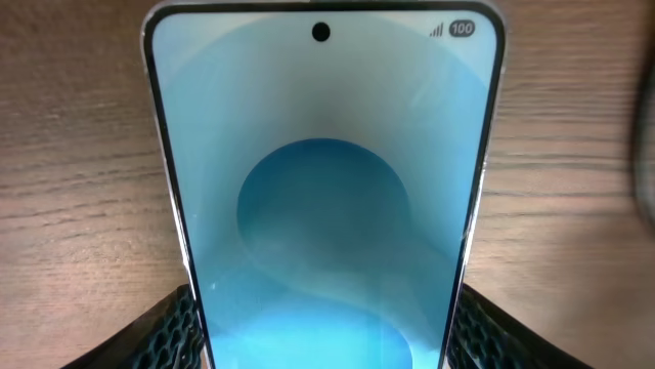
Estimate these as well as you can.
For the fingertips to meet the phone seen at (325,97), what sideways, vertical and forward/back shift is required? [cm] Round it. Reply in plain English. I can touch the phone with my fingertips by moving 0 centimetres to the right, 6 centimetres up and 0 centimetres forward.
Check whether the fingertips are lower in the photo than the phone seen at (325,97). Yes.
